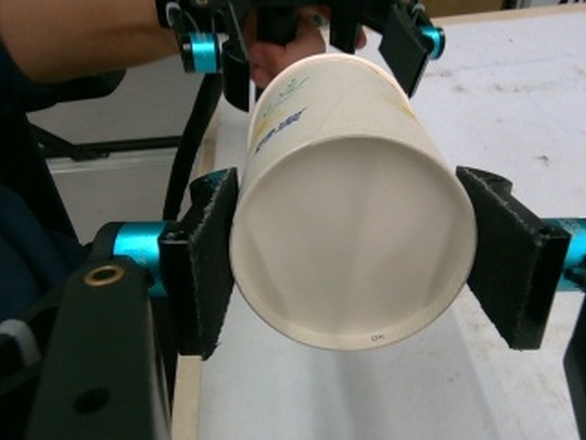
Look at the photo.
- What depth does the camera see the cup near (x=348, y=239) at?
(A) 56 millimeters (B) 84 millimeters (C) 38 millimeters
- (B) 84 millimeters
- How far away does the spot at pixel (x=390, y=37) sit from the point where this was shot?
(A) 375 millimeters (B) 185 millimeters
- (B) 185 millimeters
- What's the camera-distance offset of the spot at pixel (x=138, y=107) beyond the spot at pixel (x=553, y=242)?
(A) 731 millimeters (B) 3390 millimeters (C) 1574 millimeters (D) 7304 millimeters
- (C) 1574 millimeters
- closer one? the spot at pixel (x=312, y=259) / the spot at pixel (x=97, y=219)
(A) the spot at pixel (x=97, y=219) (B) the spot at pixel (x=312, y=259)
- (B) the spot at pixel (x=312, y=259)
- How much is the distance from the spot at pixel (x=138, y=107) to the cup near (x=348, y=239)?
(A) 1744 millimeters (B) 1198 millimeters
- (A) 1744 millimeters
- Not the pixel distance, the real one: how far is the spot at pixel (x=390, y=37) from the spot at pixel (x=281, y=246)?
(A) 143 millimeters (B) 489 millimeters (C) 215 millimeters (D) 324 millimeters
- (A) 143 millimeters
